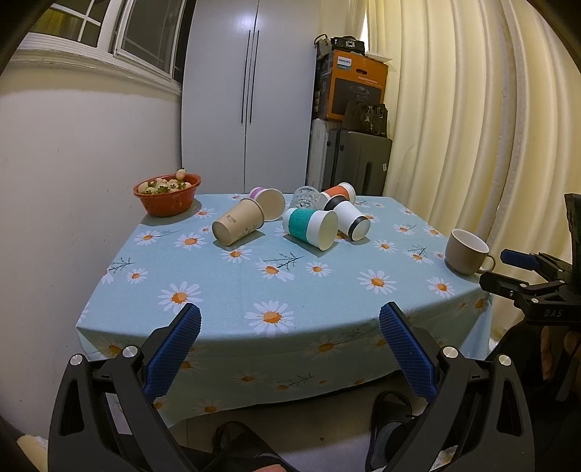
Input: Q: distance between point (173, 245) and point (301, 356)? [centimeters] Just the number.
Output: 30.4
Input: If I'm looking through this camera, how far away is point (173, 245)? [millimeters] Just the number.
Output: 390
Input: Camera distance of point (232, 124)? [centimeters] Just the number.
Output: 147.6
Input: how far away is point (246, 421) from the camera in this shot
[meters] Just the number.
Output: 0.446
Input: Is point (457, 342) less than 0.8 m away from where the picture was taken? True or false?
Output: true
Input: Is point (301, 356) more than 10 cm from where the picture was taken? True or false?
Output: true
